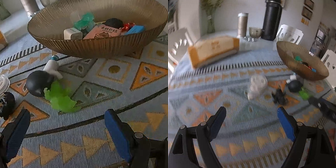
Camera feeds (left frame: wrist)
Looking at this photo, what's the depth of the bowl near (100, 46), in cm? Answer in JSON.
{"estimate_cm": 12.0}

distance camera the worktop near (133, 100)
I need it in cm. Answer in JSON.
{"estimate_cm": 14.2}

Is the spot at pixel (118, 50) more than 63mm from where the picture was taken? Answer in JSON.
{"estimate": true}

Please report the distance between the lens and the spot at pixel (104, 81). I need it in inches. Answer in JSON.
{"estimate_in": 6.6}

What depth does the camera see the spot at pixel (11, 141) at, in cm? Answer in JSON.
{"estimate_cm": 6.5}

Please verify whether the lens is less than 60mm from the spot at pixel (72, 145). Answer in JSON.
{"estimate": false}

